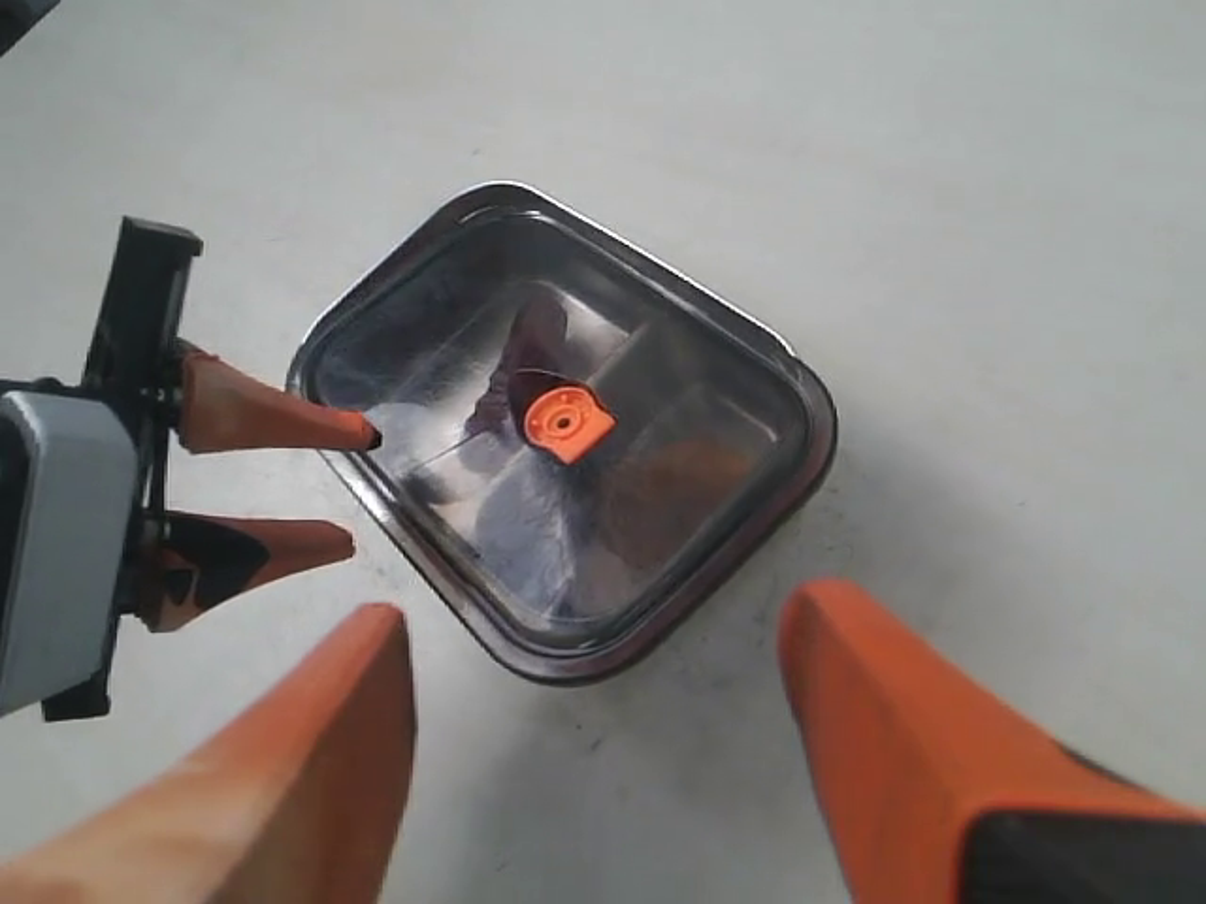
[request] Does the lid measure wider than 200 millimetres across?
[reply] no
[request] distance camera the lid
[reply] 500 millimetres
